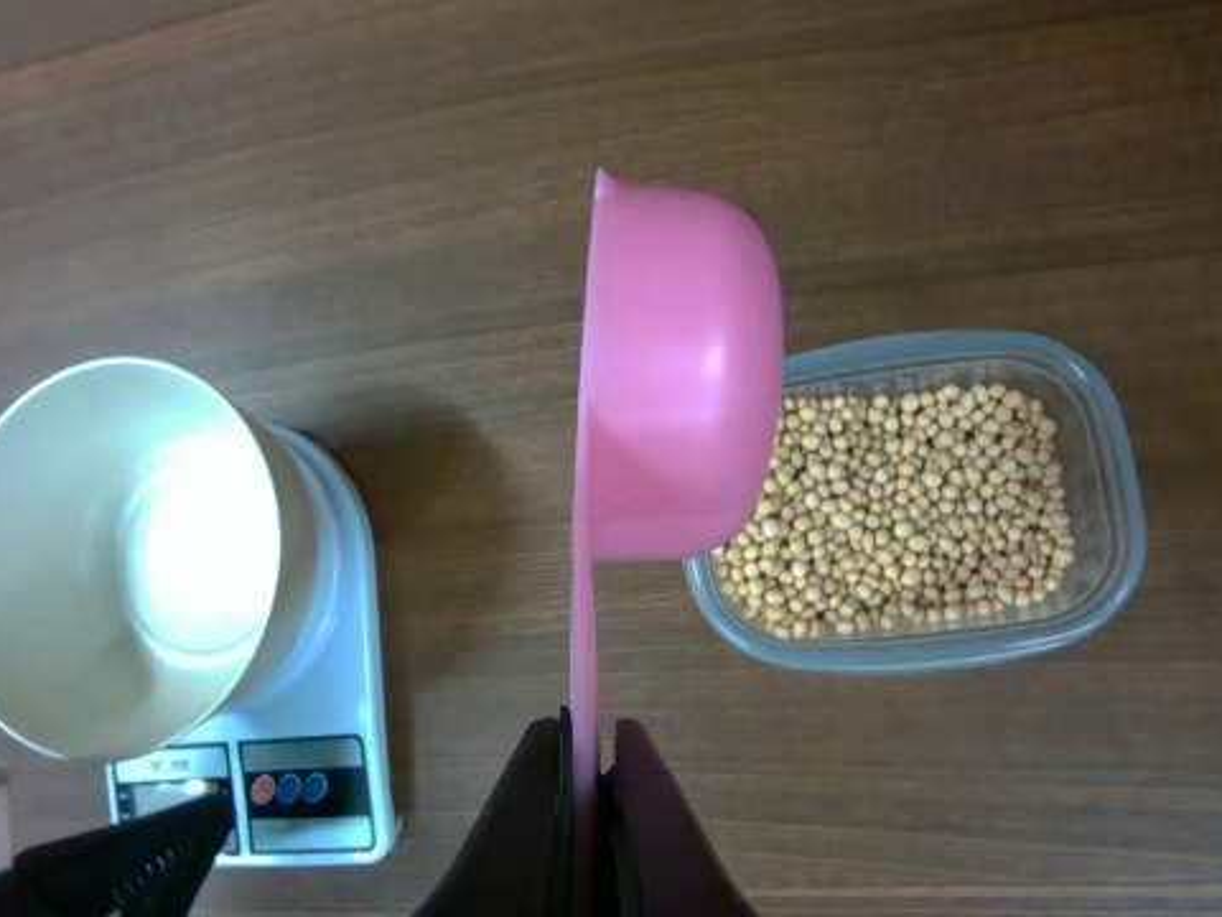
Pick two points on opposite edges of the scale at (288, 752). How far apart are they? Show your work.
Actual size ≈ 17.2 cm
Edges: (220, 865), (373, 555)
Size in pixels = √((373 − 220)² + (865 − 555)²) = 346 px
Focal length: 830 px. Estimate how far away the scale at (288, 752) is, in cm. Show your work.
Distance from the camera = focal length × actual size / size in pixels = 830 × 17.2 / 346 = 41.3 cm
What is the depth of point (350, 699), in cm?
39.2
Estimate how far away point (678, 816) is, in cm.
7.0
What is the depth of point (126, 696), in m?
0.376
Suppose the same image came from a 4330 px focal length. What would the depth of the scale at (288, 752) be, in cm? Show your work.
Distance from the camera = focal length × actual size / size in pixels = 4330 × 17.2 / 346 = 215.2 cm
